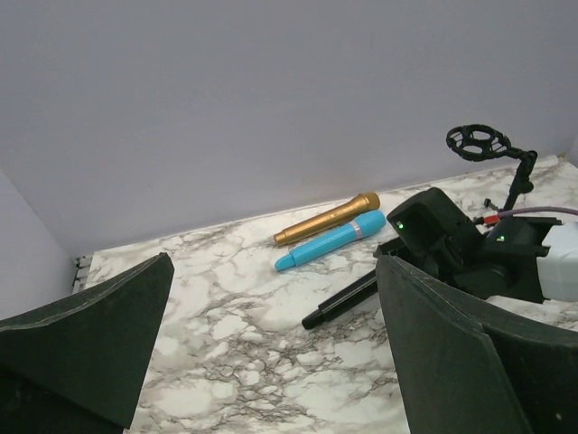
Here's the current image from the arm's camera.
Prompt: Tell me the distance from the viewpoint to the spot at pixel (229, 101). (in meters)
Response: 0.607m

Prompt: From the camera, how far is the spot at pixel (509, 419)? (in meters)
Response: 0.065m

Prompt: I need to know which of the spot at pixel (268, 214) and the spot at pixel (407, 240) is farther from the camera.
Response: The spot at pixel (268, 214)

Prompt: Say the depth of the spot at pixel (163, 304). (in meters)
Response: 0.141m

